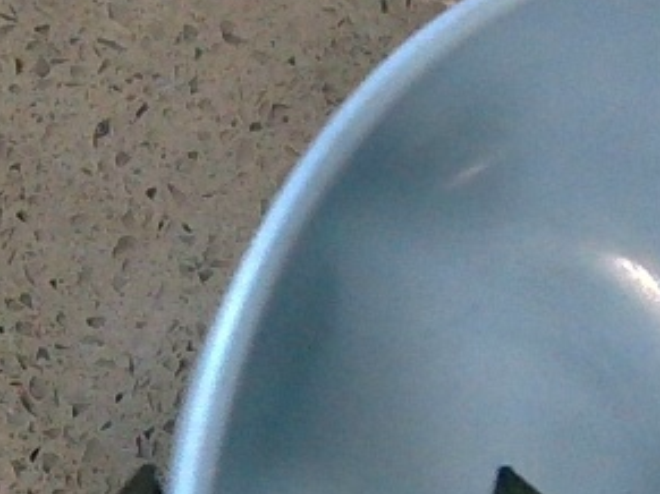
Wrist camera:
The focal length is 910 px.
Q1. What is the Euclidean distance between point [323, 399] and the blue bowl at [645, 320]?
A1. 55 millimetres

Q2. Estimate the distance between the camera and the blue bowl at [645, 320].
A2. 145 millimetres

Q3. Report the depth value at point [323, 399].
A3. 121 millimetres

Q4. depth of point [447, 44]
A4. 90 millimetres

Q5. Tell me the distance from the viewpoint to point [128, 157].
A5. 127 millimetres

